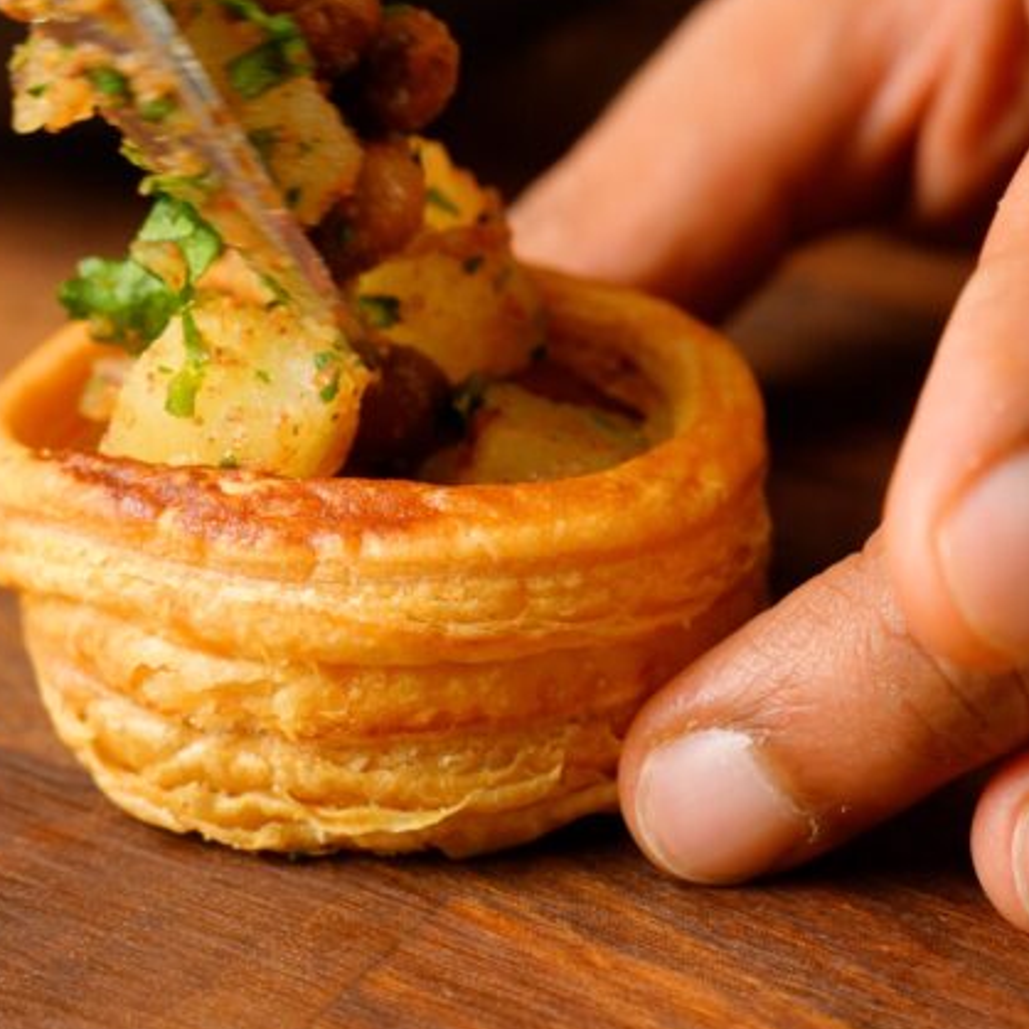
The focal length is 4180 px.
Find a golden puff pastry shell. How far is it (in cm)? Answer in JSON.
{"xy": [375, 609], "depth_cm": 30.3}
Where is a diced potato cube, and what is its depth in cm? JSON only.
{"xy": [242, 392], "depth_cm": 31.0}
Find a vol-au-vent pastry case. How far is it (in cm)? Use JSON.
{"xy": [353, 471], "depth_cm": 32.2}
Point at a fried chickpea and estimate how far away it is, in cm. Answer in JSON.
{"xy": [318, 1], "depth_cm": 30.7}
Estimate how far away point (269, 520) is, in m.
0.305
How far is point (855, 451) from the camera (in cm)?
38.1
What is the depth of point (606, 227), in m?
0.397
